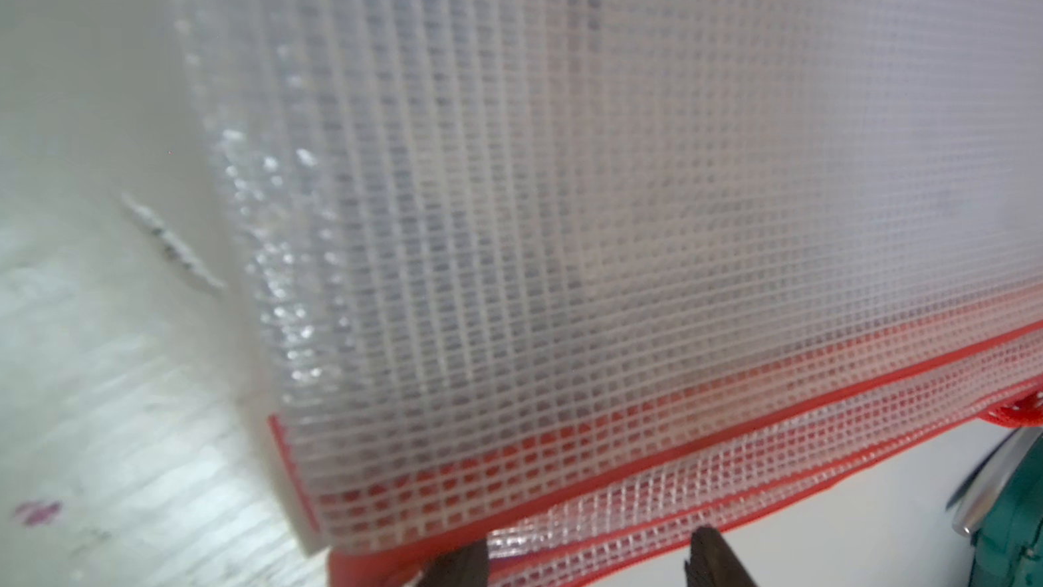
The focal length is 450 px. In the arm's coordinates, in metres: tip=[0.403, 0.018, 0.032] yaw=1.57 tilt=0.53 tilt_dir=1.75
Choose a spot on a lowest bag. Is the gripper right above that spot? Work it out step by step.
Lowest bag: pixel (641, 543)
Spot straight below the gripper: (572, 522)
Gap right in the picture ≈ 0.019 m
Gap up in the picture ≈ -0.016 m
Picture right, in the arm's axes = (cos(yaw), sin(yaw)) = (cos(1.57), sin(1.57)) = (0.001, 1.000)
Picture up, in the arm's axes = (-sin(yaw), cos(yaw)) = (-1.000, 0.001)
Move = gap right * picture right + gap up * picture up = 0.019 * (0.001, 1.000) + (-0.016) * (-1.000, 0.001) = (0.016, 0.019) m
Target = tip + move = (0.403, 0.018) + (0.016, 0.019) = (0.419, 0.037) m
Distance to move = sqrt(0.016^2 + 0.019^2) = 0.025 m
Lined up (within 0.02 m)? 0.025 >= 0.02, so no
